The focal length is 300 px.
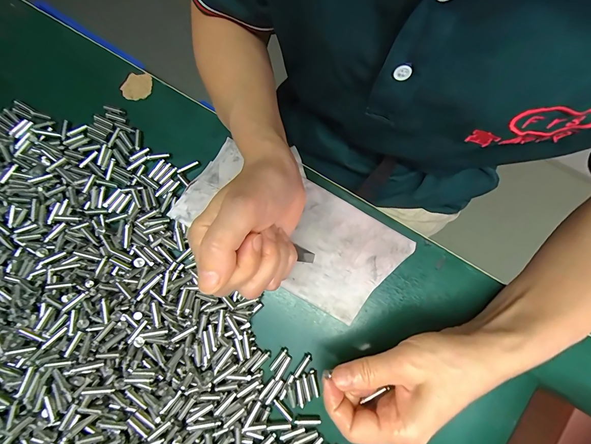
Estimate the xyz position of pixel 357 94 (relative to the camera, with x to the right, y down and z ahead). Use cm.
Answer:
(4.7, -9.7, 22.7)

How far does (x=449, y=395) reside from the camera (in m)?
0.181

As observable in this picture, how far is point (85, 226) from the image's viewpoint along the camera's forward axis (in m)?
0.266

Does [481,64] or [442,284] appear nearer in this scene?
[481,64]

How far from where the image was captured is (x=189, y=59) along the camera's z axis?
117.2 cm

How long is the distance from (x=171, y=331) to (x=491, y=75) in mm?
275

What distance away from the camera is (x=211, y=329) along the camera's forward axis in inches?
9.46

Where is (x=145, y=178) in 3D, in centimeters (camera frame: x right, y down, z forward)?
(-13.8, -4.0, 27.4)

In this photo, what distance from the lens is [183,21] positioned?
3.581 feet

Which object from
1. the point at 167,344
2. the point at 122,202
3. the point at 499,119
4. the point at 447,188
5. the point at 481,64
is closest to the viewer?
the point at 481,64

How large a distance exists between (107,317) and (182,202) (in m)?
0.109

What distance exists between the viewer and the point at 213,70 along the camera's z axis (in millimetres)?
269

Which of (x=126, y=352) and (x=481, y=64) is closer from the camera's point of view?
(x=481, y=64)

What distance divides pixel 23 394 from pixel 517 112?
0.383 metres

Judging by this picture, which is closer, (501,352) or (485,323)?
(501,352)

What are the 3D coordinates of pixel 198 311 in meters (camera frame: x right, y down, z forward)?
(-0.079, 0.073, 0.245)

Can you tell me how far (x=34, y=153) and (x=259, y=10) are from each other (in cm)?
24.3

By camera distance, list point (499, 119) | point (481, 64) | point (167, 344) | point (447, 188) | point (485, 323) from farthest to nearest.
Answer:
point (447, 188) > point (167, 344) > point (485, 323) > point (499, 119) > point (481, 64)

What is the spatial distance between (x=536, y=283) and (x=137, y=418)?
0.316m

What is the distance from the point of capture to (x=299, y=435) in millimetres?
238

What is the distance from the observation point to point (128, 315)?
243 millimetres

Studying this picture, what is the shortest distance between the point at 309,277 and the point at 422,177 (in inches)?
8.25

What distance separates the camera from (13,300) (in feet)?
0.821
